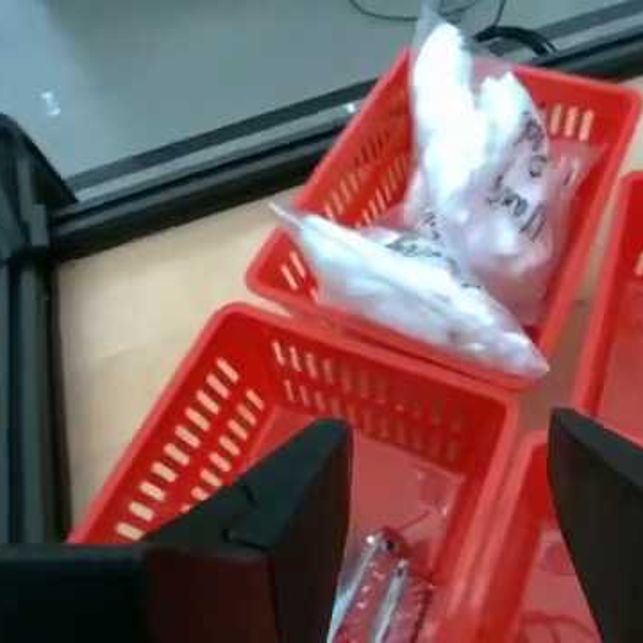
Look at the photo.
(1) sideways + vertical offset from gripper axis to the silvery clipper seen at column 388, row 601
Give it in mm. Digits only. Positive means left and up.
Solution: (+12, -101)
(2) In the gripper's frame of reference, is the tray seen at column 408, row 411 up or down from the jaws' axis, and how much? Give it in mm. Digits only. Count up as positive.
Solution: -44
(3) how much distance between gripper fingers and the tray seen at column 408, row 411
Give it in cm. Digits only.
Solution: 10.0
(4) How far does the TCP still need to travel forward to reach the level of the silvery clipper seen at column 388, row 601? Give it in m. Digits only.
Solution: 0.058
